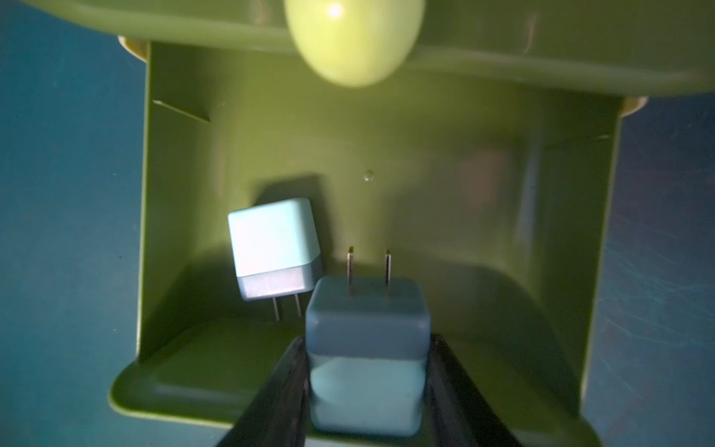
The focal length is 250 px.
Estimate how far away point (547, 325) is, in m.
0.13
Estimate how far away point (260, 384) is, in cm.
11.1
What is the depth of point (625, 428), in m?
0.15
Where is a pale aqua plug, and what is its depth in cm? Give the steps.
Location: (274, 238)
Opposite edges: (266, 204), (284, 295)
Size in the image = sqrt((284 - 266)**2 + (295 - 204)**2) = 93 px
Actual size ~ 4.4 cm
Depth = focal length * actual size / size in the image = 250 * 4.4 / 93 = 11.8 cm
